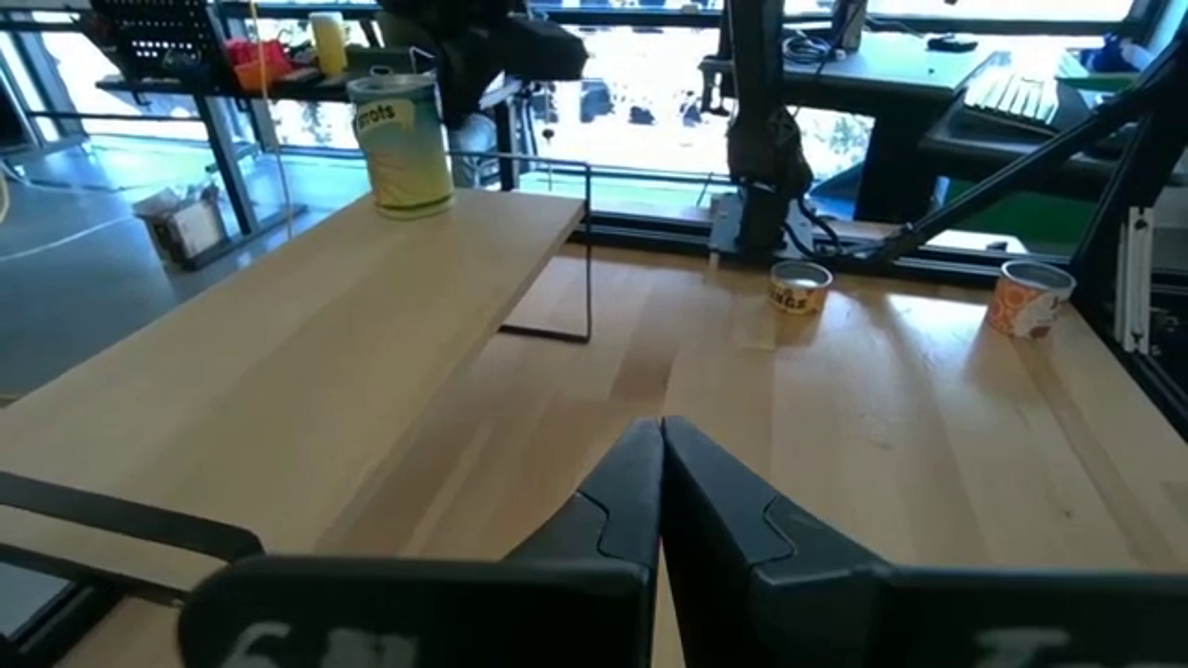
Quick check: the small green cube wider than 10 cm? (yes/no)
No small green cube in view, so I can't say.
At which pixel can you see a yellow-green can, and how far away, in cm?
x=403, y=138, 46.1 cm
